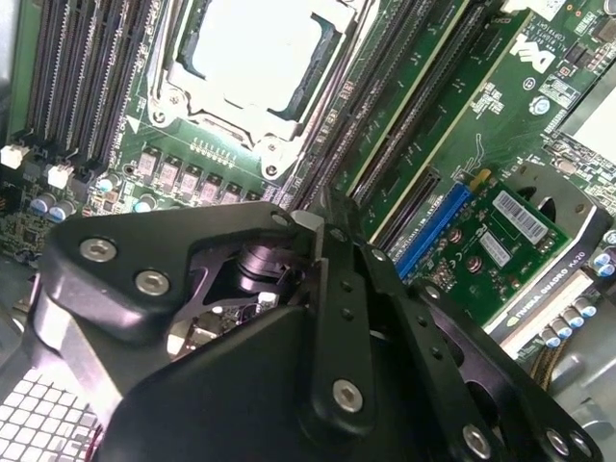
When point column 364, row 413 and point column 285, row 279 are compared by camera distance, the farther is point column 285, row 279.
Point column 496, row 280 has a depth from the camera of 5.5 in.
The distance separating point column 79, row 310 and point column 496, row 280 is roughly 5.2 in.
Weighing point column 79, row 310 against point column 397, row 140 for camera distance, the nearer is point column 79, row 310.
Ranking point column 283, row 18 and point column 462, row 319 by depth, the farther comes out as point column 283, row 18.
